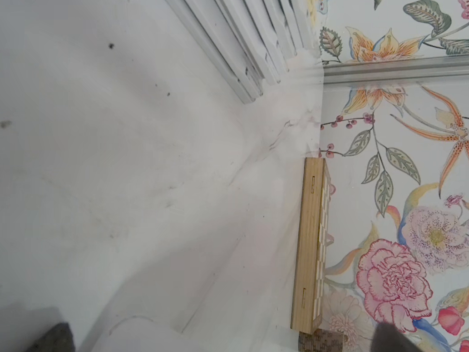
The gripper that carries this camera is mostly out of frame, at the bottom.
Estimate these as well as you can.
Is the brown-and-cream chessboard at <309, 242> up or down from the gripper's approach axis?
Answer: Down.
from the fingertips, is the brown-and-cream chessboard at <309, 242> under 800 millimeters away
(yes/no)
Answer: Yes.
